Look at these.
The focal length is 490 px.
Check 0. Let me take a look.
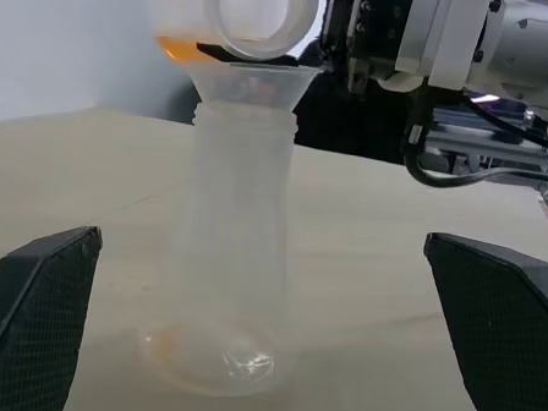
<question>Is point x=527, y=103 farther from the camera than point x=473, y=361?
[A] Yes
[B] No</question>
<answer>[A]</answer>
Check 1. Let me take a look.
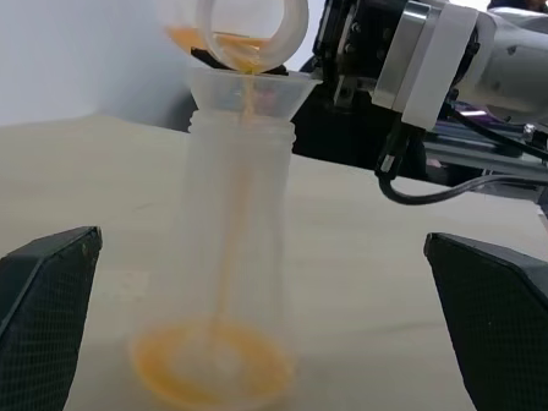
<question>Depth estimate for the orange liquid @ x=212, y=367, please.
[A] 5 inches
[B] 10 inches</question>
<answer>[B]</answer>
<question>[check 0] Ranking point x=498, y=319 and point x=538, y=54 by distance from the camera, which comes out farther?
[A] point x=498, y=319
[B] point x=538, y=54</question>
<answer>[B]</answer>
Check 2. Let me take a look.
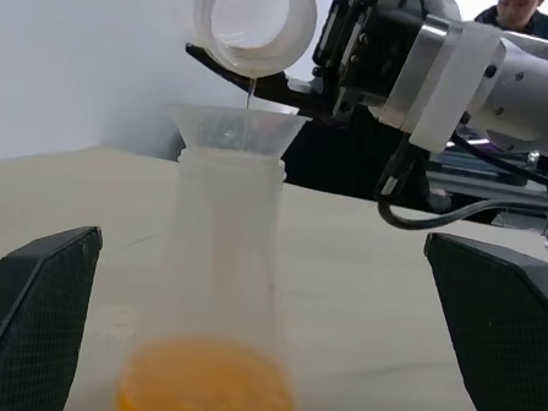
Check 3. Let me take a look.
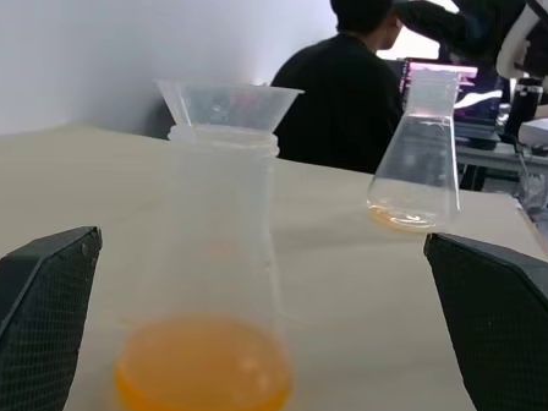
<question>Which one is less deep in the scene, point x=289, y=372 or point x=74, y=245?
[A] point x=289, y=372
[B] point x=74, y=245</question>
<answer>[B]</answer>
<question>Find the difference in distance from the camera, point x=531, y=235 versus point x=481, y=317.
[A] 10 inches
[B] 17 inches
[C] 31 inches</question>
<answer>[B]</answer>
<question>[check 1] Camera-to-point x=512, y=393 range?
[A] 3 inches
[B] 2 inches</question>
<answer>[A]</answer>
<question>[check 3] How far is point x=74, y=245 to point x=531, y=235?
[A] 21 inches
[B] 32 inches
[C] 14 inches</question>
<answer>[A]</answer>
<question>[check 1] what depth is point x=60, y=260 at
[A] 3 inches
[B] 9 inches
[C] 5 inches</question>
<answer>[A]</answer>
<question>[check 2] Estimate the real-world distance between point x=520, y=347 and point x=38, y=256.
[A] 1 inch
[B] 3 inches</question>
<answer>[B]</answer>
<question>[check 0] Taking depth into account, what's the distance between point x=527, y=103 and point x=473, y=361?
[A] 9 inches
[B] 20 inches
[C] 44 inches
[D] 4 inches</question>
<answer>[A]</answer>
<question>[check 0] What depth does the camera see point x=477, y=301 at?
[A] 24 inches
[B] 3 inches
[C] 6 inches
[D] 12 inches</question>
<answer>[B]</answer>
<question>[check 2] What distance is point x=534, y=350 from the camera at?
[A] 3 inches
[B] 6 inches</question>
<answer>[A]</answer>
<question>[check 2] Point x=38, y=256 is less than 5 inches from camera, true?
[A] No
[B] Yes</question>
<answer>[B]</answer>
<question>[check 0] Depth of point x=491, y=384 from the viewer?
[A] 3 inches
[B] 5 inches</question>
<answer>[A]</answer>
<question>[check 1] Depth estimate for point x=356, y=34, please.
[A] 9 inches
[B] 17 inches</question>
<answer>[A]</answer>
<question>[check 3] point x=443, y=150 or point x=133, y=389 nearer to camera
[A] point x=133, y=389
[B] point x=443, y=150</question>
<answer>[A]</answer>
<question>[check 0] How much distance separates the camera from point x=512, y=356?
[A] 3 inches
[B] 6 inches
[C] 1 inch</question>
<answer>[A]</answer>
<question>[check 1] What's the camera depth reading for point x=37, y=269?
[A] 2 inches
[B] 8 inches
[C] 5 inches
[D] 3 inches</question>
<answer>[D]</answer>
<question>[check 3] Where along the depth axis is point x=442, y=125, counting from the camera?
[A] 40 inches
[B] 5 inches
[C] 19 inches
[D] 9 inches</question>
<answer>[C]</answer>
